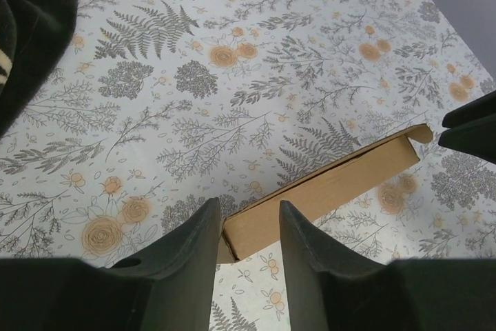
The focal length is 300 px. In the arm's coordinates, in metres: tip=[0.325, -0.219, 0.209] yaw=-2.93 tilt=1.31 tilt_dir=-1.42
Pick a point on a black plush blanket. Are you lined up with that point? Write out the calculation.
Black plush blanket: at (17, 31)
Spot straight below the gripper: (230, 233)
Gap right in the picture ≈ -0.252 m
Gap up in the picture ≈ 0.252 m
Picture right, in the arm's axes = (cos(yaw), sin(yaw)) = (cos(-2.93), sin(-2.93)) = (-0.978, -0.210)
Picture up, in the arm's axes = (-sin(yaw), cos(yaw)) = (0.210, -0.978)
Move = gap right × picture right + gap up × picture up = -0.252 × (-0.978, -0.210) + 0.252 × (0.210, -0.978) = (0.299, -0.194) m
New position = tip + move = (0.325, -0.219) + (0.299, -0.194) = (0.624, -0.413) m
Length of the move = √(0.299² + (-0.194)²) = 0.356 m
Lined up (within 0.02 m)? 0.356 ≥ 0.02, so no
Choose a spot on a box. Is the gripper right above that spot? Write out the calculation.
Box: at (317, 193)
Spot straight below the gripper: (230, 233)
Gap right in the picture ≈ 0.068 m
Gap up in the picture ≈ 0.036 m
Picture right, in the arm's axes = (cos(yaw), sin(yaw)) = (cos(-2.93), sin(-2.93)) = (-0.978, -0.210)
Picture up, in the arm's axes = (-sin(yaw), cos(yaw)) = (0.210, -0.978)
Move = gap right × picture right + gap up × picture up = 0.068 × (-0.978, -0.210) + 0.036 × (0.210, -0.978) = (-0.059, -0.049) m
New position = tip + move = (0.325, -0.219) + (-0.059, -0.049) = (0.266, -0.268) m
Length of the move = √((-0.059)² + (-0.049)²) = 0.077 m
Lined up (within 0.02 m)? 0.077 ≥ 0.02, so no
